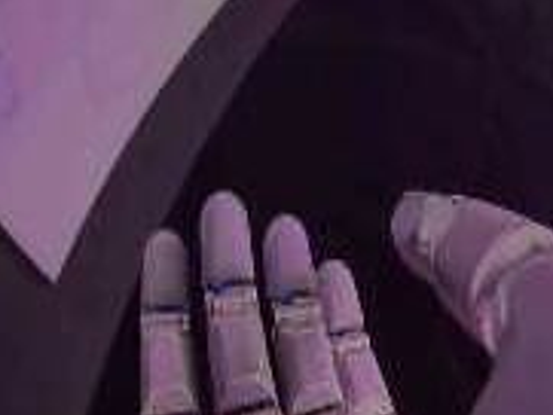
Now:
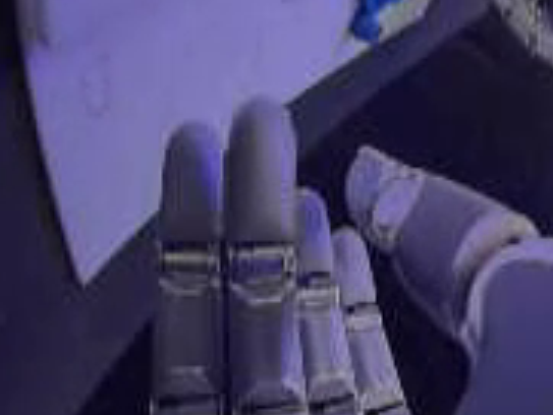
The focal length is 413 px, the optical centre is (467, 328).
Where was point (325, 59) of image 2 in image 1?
out of view
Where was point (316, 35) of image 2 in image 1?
out of view
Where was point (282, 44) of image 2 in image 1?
out of view
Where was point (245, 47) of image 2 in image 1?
out of view
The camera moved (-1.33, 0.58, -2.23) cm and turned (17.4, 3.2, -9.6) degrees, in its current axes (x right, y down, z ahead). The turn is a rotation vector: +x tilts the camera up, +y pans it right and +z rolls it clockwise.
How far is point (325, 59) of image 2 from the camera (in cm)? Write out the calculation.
Same point in image 1: out of view, so can't triangulate
Depth ≈ 28.0 cm
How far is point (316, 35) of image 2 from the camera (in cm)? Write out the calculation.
Same point in image 1: out of view, so can't triangulate
Depth ≈ 24.2 cm
